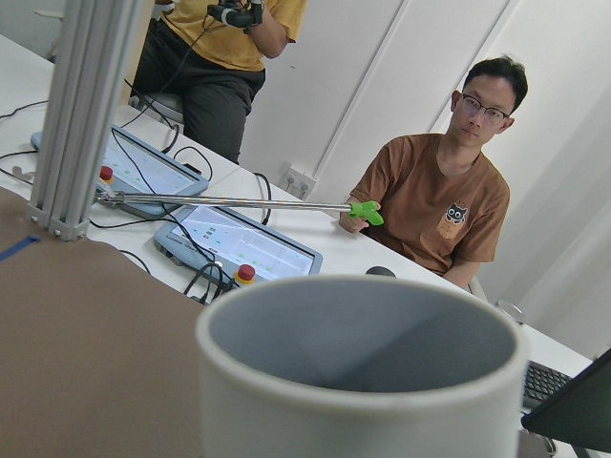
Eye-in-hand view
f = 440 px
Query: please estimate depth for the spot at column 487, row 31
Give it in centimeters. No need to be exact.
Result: 205cm
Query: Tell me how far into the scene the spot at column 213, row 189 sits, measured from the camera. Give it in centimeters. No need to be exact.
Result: 105cm
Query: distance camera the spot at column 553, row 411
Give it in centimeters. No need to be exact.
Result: 56cm
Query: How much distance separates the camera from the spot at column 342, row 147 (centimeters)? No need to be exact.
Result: 239cm
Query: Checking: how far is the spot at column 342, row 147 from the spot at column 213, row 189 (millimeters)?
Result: 1442mm
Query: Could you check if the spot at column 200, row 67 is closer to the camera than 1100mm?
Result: no
